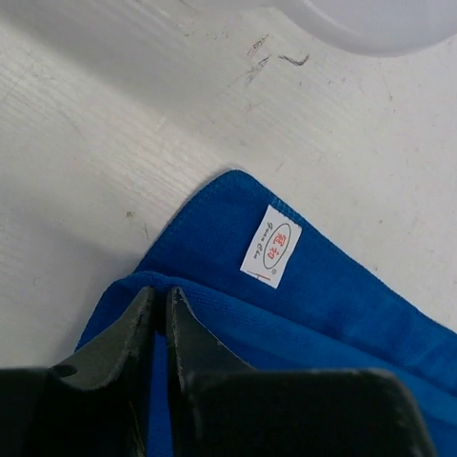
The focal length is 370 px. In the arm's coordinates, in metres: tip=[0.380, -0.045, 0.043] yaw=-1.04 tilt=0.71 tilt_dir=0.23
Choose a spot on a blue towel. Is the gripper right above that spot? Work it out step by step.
Blue towel: at (329, 305)
Spot straight below the gripper: (150, 274)
Offset right in the picture ≈ 0.102 m
Offset up in the picture ≈ -0.026 m
Picture right, in the arm's axes = (cos(yaw), sin(yaw)) = (cos(-1.04), sin(-1.04)) = (0.506, -0.862)
Picture up, in the arm's axes = (-sin(yaw), cos(yaw)) = (0.862, 0.506)
Move = offset right × picture right + offset up × picture up = 0.102 × (0.506, -0.862) + (-0.026) × (0.862, 0.506) = (0.029, -0.101) m
New position = tip + move = (0.380, -0.045) + (0.029, -0.101) = (0.409, -0.146) m
Length of the move = √(0.029² + (-0.101)²) = 0.105 m
Lined up (within 0.02 m)? 0.105 ≥ 0.02, so no
